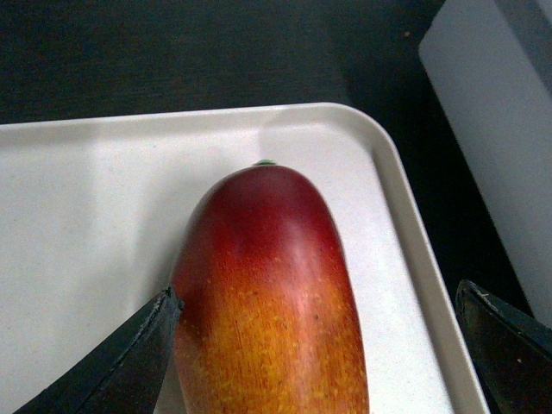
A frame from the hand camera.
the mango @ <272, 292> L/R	Left.
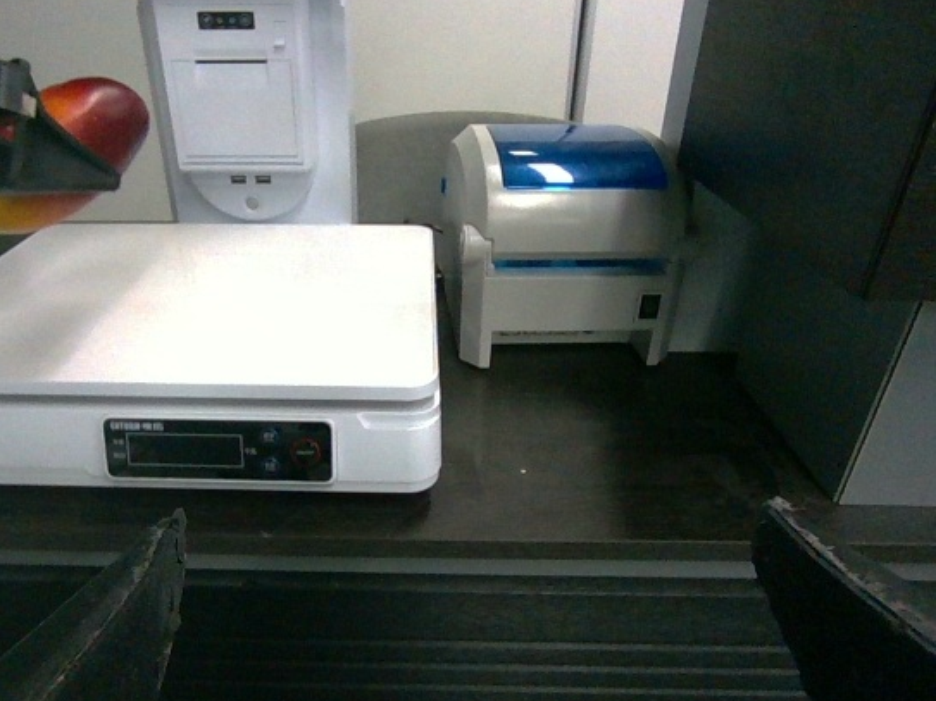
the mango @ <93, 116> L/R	Left.
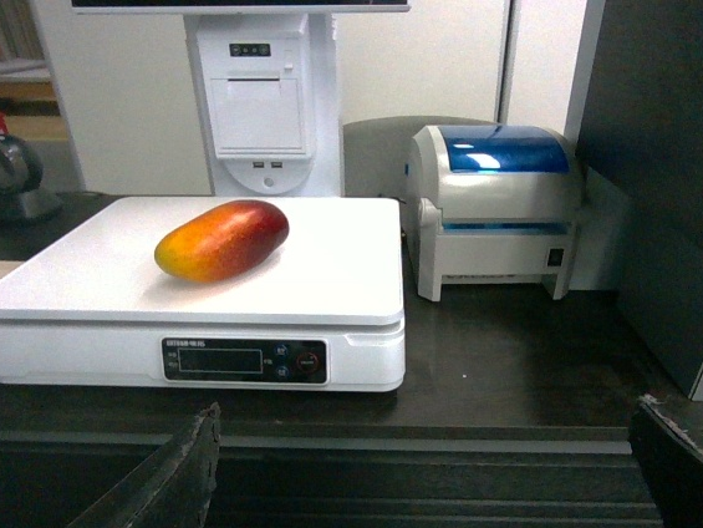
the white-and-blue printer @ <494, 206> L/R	Right.
